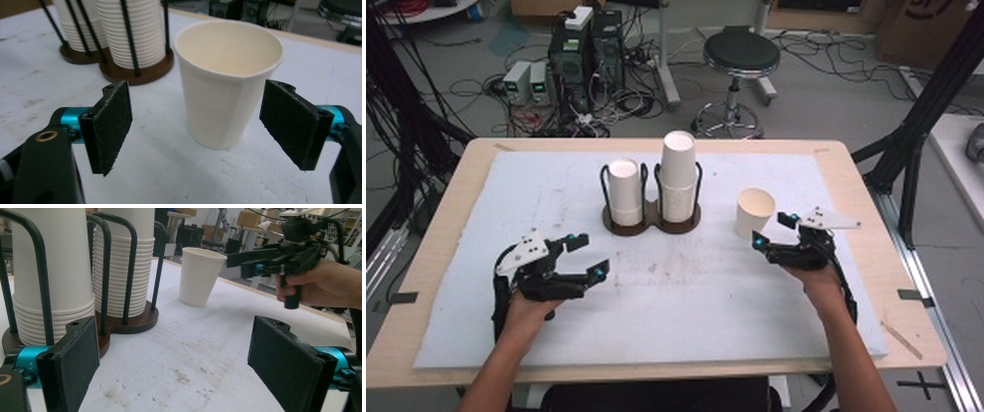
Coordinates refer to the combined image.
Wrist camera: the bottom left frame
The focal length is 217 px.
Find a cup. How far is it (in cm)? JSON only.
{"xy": [200, 276], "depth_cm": 36.0}
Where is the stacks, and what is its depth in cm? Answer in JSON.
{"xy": [57, 273], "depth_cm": 17.6}
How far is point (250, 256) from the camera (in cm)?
35.8
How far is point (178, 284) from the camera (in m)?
0.486
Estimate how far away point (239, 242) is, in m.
4.602
